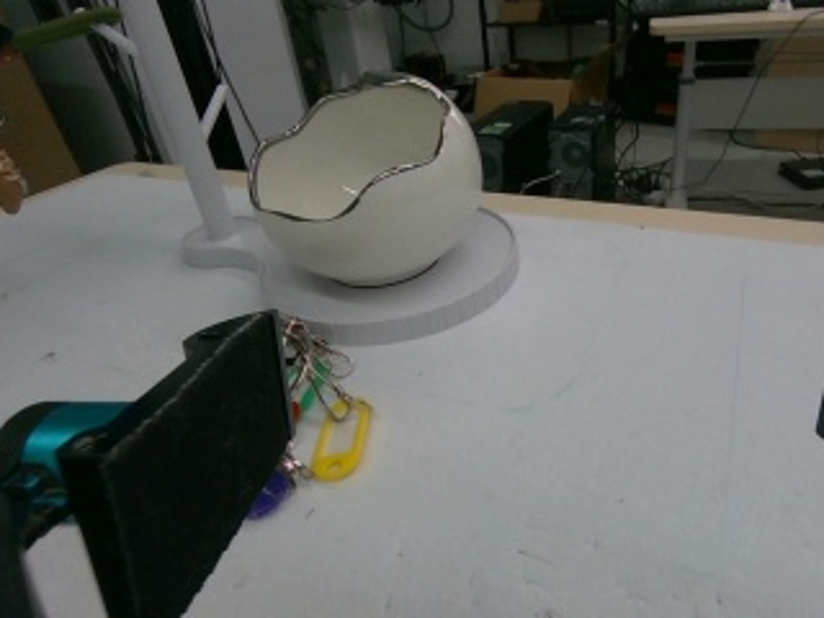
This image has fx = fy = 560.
The estimated width of the white bowl is 0.120 m.
The white bowl appears at a camera distance of 0.282 m.
The camera's distance to the yellow tag at (333, 464) comes out to 0.235 m.
